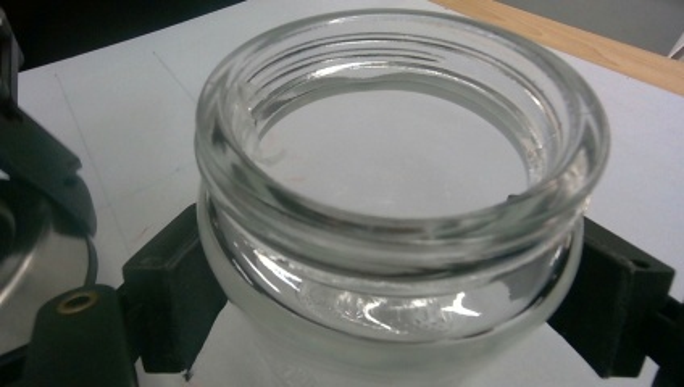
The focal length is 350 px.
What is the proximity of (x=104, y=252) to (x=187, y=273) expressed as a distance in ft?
0.610

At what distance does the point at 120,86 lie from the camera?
0.337 meters

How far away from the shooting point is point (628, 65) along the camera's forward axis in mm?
330

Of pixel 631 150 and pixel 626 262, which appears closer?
pixel 626 262

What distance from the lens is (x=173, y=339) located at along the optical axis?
6.7cm

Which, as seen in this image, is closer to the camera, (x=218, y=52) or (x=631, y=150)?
(x=631, y=150)

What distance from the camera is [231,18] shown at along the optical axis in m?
0.420

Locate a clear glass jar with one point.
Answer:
[396, 194]

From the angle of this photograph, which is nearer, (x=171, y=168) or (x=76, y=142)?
(x=171, y=168)

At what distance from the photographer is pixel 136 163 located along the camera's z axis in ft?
0.870

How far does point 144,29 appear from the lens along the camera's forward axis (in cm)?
41.2

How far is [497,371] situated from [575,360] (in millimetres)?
36

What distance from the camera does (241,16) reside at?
0.421 m

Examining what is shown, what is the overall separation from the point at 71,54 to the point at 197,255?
17.46 inches

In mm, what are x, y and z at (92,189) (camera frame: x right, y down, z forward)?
(-178, -3, 249)

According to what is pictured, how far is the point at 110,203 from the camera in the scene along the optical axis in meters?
0.240

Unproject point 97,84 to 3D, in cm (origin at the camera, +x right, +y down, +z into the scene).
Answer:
(-24.0, -10.7, 34.2)

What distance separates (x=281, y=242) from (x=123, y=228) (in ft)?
0.635
